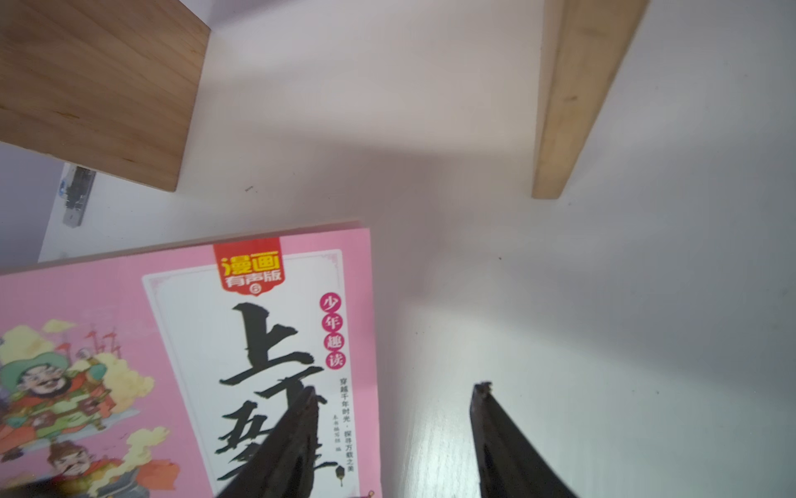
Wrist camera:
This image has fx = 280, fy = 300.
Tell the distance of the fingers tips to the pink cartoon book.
approx. 10.2 cm
